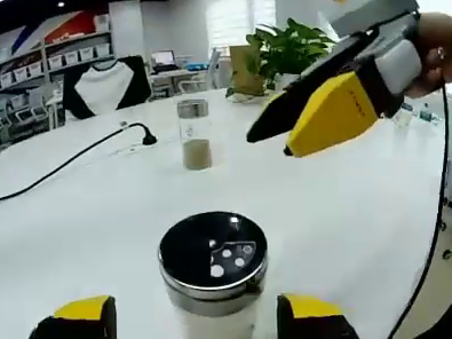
viewer distance to the small jar located at [195, 125]: 40.9 centimeters
viewer distance to the monitor located at [161, 57]: 302.8 centimeters
viewer distance to the potted plant located at [284, 54]: 78.6 centimeters
